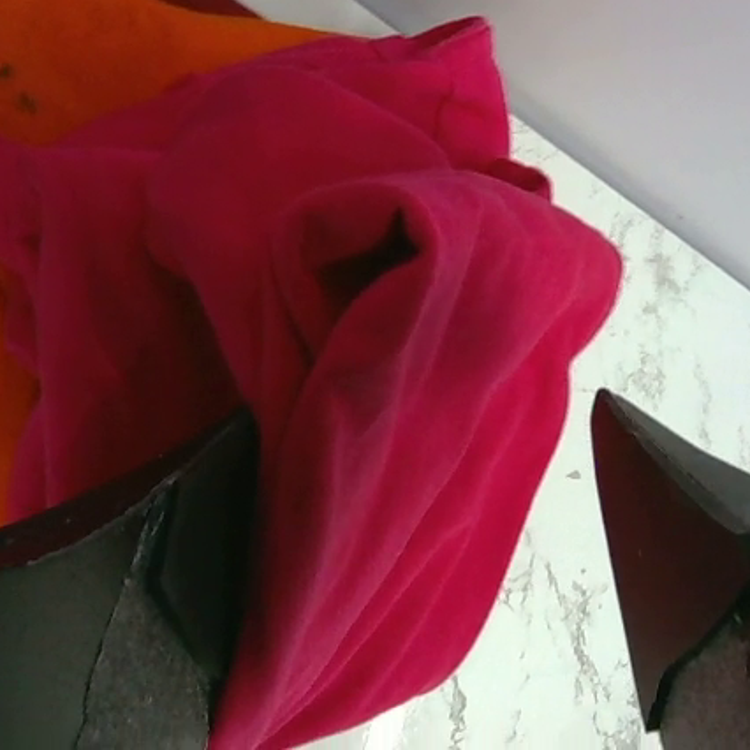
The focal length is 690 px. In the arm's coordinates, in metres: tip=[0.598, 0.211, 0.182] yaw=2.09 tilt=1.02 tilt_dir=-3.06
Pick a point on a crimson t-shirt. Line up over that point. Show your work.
Crimson t-shirt: pixel (391, 363)
Spot straight below the gripper: (428, 416)
Error right in the picture: about -0.023 m
Error up in the picture: about 0.013 m
Picture right, in the arm's axes = (cos(yaw), sin(yaw)) = (cos(2.09), sin(2.09)) = (-0.496, 0.868)
Picture up, in the arm's axes = (-sin(yaw), cos(yaw)) = (-0.868, -0.496)
Move = error right * picture right + error up * picture up = -0.023 * (-0.496, 0.868) + 0.013 * (-0.868, -0.496) = (0.000, -0.026) m
New position = tip + move = (0.598, 0.211) + (0.000, -0.026) = (0.598, 0.185) m
Length of the move = sqrt(0.000^2 + (-0.026)^2) = 0.026 m
Lined up to begin with (within 0.02 m)? 0.026 >= 0.02, so no
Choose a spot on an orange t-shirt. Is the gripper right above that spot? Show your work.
Orange t-shirt: pixel (74, 64)
Spot straight below the gripper: (428, 416)
Error right in the picture: about -0.059 m
Error up in the picture: about 0.090 m
Picture right, in the arm's axes = (cos(yaw), sin(yaw)) = (cos(2.09), sin(2.09)) = (-0.496, 0.868)
Picture up, in the arm's axes = (-sin(yaw), cos(yaw)) = (-0.868, -0.496)
Move = error right * picture right + error up * picture up = -0.059 * (-0.496, 0.868) + 0.090 * (-0.868, -0.496) = (-0.049, -0.096) m
New position = tip + move = (0.598, 0.211) + (-0.049, -0.096) = (0.549, 0.115) m
Length of the move = sqrt((-0.049)^2 + (-0.096)^2) = 0.108 m
Lined up (within 0.02 m)? 0.108 >= 0.02, so no
